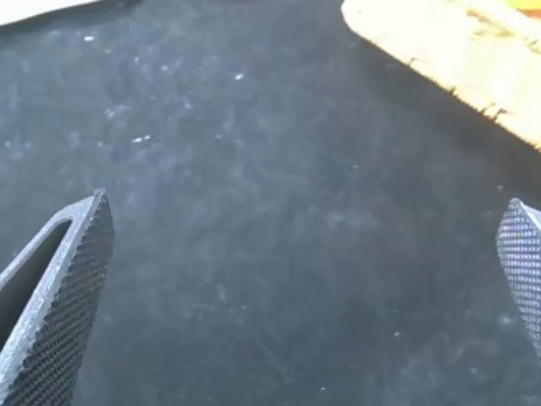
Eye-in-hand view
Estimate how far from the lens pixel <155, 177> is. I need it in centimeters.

31.6 cm

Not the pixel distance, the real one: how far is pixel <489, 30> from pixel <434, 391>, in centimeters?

18.1 cm

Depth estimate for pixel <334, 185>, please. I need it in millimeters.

302 mm

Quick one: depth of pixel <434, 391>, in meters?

0.244 m

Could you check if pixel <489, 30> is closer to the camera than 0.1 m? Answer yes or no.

no

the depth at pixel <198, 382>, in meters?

0.255 m

